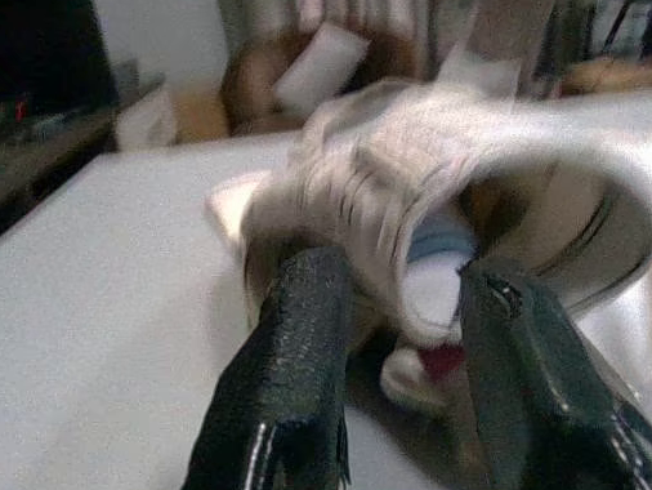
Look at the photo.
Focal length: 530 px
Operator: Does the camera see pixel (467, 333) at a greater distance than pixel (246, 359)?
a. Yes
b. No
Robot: a
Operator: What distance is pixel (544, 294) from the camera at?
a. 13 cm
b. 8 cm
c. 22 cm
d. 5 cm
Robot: b
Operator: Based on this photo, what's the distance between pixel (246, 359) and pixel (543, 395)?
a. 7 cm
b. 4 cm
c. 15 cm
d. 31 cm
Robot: b
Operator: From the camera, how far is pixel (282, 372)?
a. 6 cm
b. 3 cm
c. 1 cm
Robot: a
